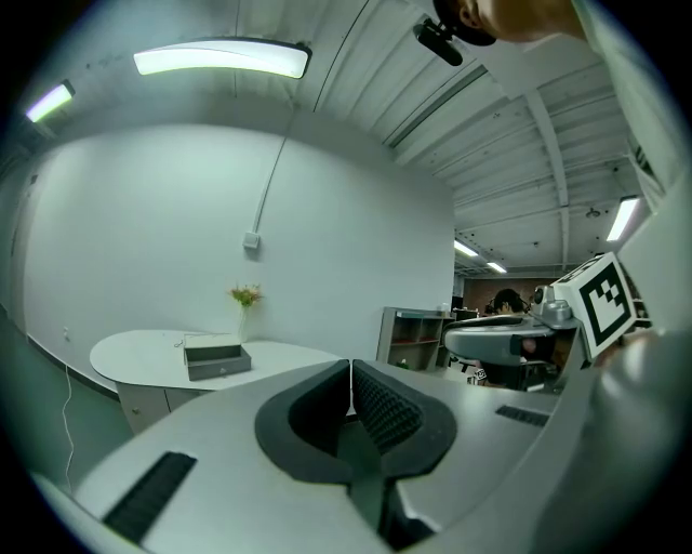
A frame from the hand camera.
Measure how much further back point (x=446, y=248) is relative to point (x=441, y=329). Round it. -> 0.25 m
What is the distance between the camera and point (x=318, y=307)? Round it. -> 1.05 m
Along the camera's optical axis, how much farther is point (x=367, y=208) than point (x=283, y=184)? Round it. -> 0.25 m
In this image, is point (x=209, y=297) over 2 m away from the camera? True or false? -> False
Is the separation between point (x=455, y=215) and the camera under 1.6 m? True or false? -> False
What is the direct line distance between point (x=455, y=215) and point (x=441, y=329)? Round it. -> 1.80 m
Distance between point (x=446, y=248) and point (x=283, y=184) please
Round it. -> 1.63 m
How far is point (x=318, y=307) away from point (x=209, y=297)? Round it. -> 0.68 m
